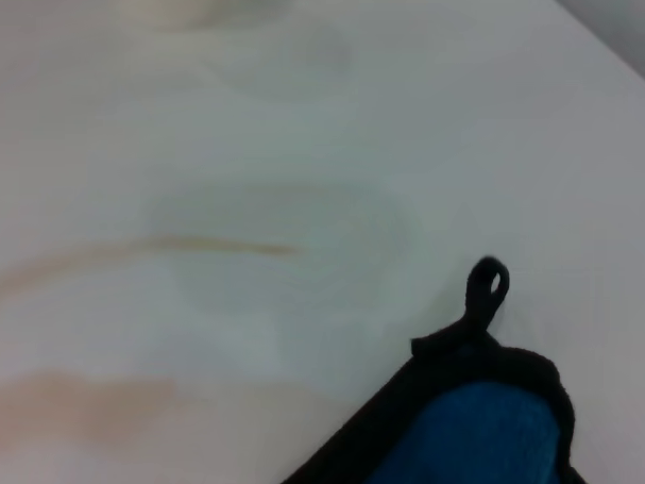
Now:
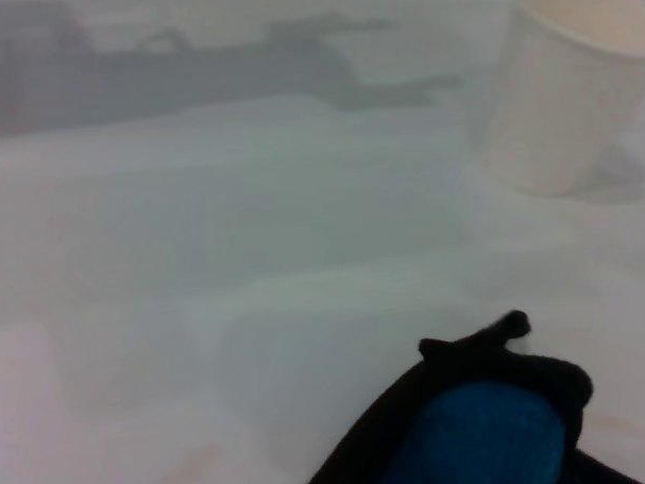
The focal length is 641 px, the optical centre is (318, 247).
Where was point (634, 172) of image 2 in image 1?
[278, 7]
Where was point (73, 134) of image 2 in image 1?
out of view
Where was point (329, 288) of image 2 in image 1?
out of view
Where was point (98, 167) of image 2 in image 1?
out of view
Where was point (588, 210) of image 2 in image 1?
[223, 55]
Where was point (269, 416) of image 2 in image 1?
out of view
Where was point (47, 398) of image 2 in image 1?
out of view
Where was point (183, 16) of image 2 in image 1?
out of view
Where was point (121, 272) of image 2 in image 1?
out of view
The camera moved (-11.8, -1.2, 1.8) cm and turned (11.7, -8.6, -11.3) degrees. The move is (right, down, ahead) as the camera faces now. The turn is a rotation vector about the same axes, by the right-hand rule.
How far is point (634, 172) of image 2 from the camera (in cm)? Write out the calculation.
Match in image 1: (278, 7)
Lens distortion: small
With the camera's turn undone = (278, 7) rotated by (-11.7, 8.6, 11.3) degrees = (407, 152)
Parallax in x = 407 - 634 = -227 px
Pixels from centre = 407 - 318 = 89 px
Depth = (focal length · move right - pixels from centre · move ahead) / parallax = (641 · (-11.8) - 89 · 1.8) / (-227) = (-7563.8 - 160.2) / (-227) = -7724 / (-227) = 34.0 cm
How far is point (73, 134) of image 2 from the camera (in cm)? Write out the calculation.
Match in image 1: out of view, so can't triangulate
Depth by eye ≈ 31.3 cm
